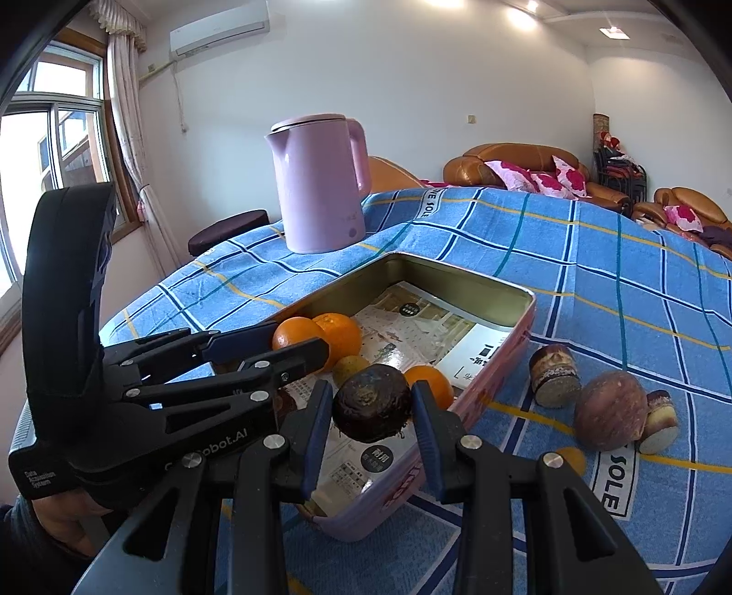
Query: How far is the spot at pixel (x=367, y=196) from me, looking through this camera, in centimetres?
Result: 53.4 cm
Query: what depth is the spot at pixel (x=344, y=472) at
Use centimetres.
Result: 14.2 cm
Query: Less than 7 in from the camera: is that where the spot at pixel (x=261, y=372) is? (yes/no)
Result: yes
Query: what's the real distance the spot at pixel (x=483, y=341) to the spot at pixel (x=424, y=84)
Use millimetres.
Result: 2640 mm
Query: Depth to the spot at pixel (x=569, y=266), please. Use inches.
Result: 11.0 in
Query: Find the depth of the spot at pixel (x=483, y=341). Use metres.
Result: 0.210 m
